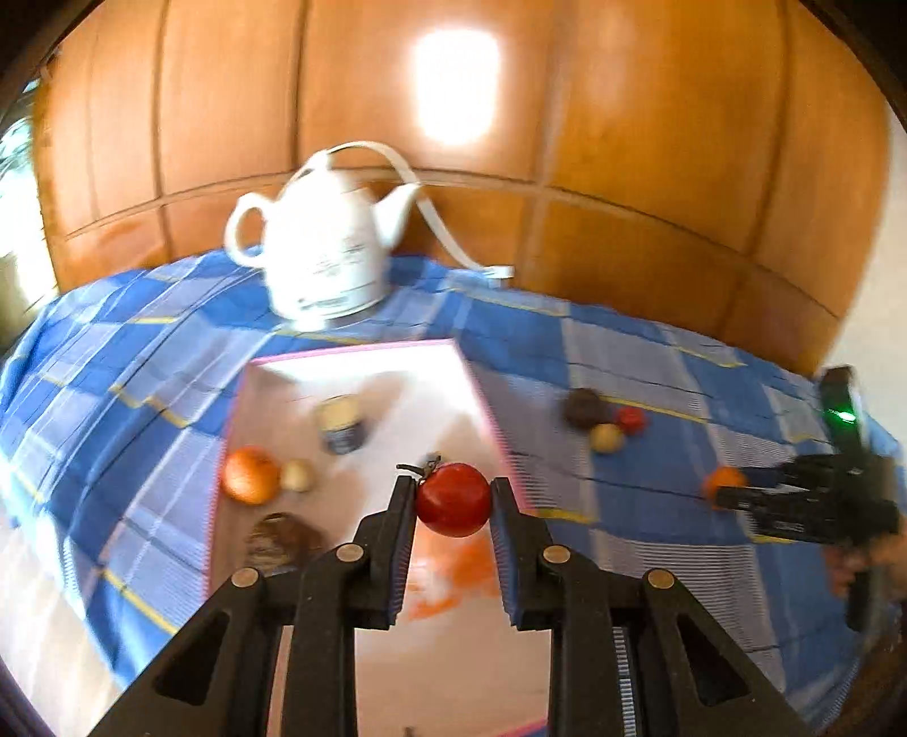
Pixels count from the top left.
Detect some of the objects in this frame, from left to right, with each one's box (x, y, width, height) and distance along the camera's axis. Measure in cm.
1. white tray: [209, 341, 341, 396]; 14.3 cm
2. white electric kettle: [224, 141, 288, 189]; 31.8 cm
3. dark brown round object: [244, 512, 80, 63]; 16.4 cm
4. small beige ball: [281, 459, 34, 34]; 20.6 cm
5. small jar: [316, 395, 50, 60]; 23.1 cm
6. dark brown round object: [562, 388, 47, 43]; 28.8 cm
7. small beige ball: [590, 423, 35, 31]; 26.6 cm
8. small red ball: [615, 406, 32, 30]; 29.0 cm

